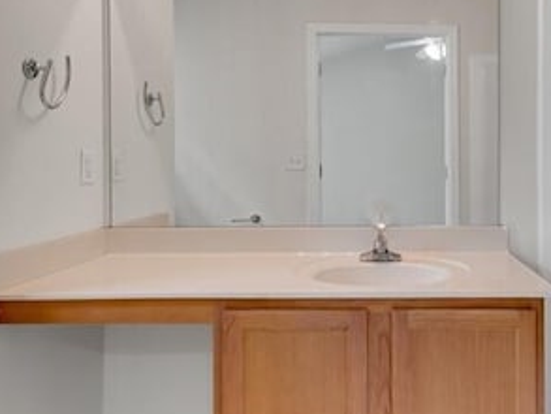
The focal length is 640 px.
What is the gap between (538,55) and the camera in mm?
2158

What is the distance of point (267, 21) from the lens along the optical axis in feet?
7.74

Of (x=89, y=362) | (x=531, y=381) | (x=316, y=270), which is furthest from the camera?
(x=89, y=362)

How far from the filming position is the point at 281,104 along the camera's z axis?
2367 mm

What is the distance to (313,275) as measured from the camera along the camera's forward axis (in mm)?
2051

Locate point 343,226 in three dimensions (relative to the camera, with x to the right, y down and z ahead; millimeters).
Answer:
(254, 71, 2341)

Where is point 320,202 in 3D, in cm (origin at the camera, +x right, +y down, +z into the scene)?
(17, -2, 235)

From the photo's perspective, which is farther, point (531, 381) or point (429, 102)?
point (429, 102)

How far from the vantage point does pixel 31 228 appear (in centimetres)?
202

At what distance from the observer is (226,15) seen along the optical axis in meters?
2.37

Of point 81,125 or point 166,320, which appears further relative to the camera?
point 81,125

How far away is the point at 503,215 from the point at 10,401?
1648 mm

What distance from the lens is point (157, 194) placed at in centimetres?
247

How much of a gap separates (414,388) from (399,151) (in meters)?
0.91

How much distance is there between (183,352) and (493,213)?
1.27 m

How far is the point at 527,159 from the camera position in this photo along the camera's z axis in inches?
86.8

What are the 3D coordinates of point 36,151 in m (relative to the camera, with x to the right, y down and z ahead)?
(-0.69, -0.17, 2.03)

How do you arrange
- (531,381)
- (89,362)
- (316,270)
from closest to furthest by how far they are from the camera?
(531,381), (316,270), (89,362)

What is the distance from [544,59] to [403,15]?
0.54 metres

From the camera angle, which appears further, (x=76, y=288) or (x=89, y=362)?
(x=89, y=362)

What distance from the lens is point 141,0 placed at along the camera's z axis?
2411mm

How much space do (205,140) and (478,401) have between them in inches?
52.4

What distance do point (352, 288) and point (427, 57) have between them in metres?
0.99
